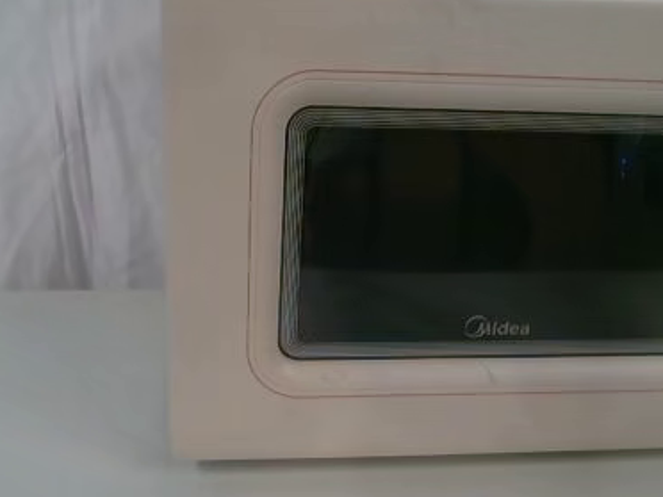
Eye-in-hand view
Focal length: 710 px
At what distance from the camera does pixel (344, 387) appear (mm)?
354 millimeters
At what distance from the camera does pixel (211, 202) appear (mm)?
308 millimeters
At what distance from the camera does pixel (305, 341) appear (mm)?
346 millimeters
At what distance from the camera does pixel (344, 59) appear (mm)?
299 millimeters
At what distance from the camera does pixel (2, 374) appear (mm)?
460 millimeters
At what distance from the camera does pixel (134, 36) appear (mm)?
610 millimeters
